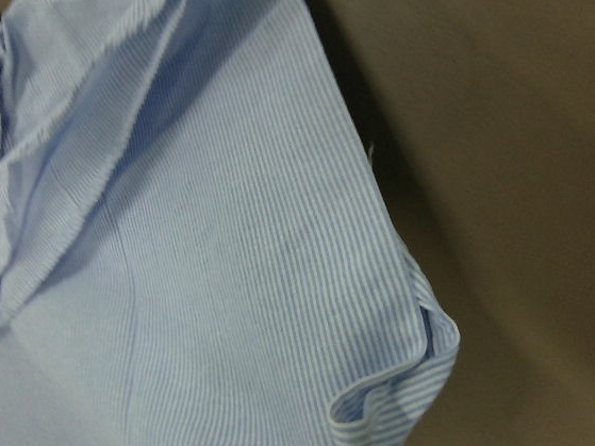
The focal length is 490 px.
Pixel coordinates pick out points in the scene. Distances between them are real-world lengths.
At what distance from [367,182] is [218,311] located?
0.10 meters

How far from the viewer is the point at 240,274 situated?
0.22 metres

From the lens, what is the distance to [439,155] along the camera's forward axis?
210 mm

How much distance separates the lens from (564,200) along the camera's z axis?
0.19m

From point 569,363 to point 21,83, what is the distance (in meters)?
0.32

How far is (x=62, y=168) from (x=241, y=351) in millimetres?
148

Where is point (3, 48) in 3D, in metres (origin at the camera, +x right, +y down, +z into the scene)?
(-0.170, -0.101, 0.292)

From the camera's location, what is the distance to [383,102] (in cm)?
21.7

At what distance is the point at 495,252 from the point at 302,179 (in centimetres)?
8.7

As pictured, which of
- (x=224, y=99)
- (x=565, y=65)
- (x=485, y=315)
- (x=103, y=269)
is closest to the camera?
(x=565, y=65)

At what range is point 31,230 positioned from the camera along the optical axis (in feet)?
0.98

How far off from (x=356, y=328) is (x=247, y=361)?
61 millimetres

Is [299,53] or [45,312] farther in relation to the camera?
[45,312]

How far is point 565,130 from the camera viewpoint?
187 mm

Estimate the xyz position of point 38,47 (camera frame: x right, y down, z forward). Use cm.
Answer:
(-14.4, -9.8, 28.0)

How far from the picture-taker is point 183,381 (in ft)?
0.79

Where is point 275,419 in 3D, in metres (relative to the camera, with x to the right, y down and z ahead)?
(-0.009, 0.083, 0.206)

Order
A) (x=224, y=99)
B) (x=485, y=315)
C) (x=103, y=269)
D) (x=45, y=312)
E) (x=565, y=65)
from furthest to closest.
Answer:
(x=45, y=312)
(x=103, y=269)
(x=224, y=99)
(x=485, y=315)
(x=565, y=65)

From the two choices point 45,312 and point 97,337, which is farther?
point 45,312

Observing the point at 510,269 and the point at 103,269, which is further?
the point at 103,269

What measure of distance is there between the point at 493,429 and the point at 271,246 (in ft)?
0.42

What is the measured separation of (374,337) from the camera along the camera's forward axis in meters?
0.18

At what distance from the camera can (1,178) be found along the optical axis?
11.52 inches
